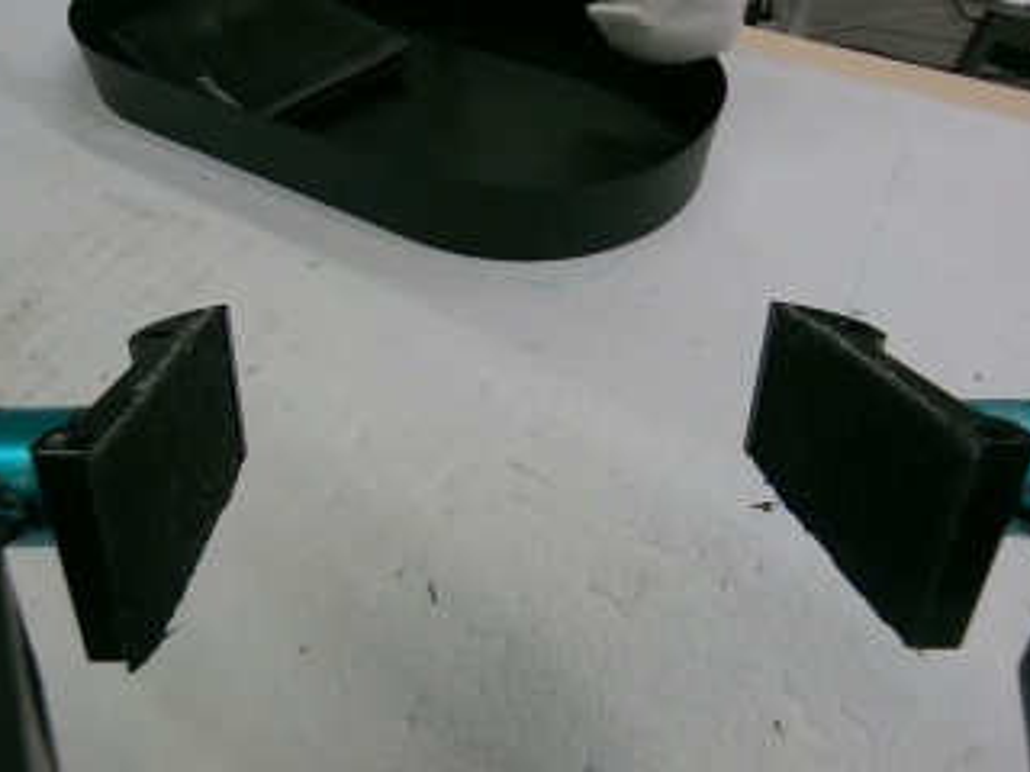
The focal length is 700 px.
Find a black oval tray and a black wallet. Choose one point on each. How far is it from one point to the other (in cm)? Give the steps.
Black oval tray: at (519, 152), depth ≈ 28.1 cm
Black wallet: at (271, 56), depth ≈ 30.5 cm
Gap across the image ≈ 11.7 cm
Depth gap = 30.5 - 28.1 = 2.4 cm
Straight-line distance = √(gap across the image² + depth gap²) = √(11.7² + 2.4²) = 11.9 cm
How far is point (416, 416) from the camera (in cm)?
20.0
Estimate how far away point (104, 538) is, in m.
0.072
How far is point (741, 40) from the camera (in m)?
0.350
